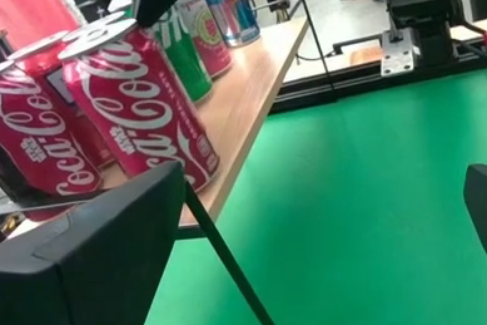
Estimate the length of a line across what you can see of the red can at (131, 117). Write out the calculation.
True size: about 5.8 cm
Edges: (102, 134), (183, 89)
Size in the image = sqrt((183 - 102)^2 + (134 - 89)^2) = 93 px
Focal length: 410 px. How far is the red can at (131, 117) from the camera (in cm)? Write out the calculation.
Distance from the camera = focal length * true size / size in the image = 410 * 5.8 / 93 = 25.6 cm
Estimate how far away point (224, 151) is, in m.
0.331
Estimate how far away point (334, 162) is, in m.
0.519
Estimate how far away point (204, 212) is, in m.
0.258
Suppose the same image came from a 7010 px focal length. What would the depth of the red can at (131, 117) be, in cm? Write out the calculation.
Distance from the camera = focal length * true size / size in the image = 7010 * 5.8 / 93 = 437.2 cm
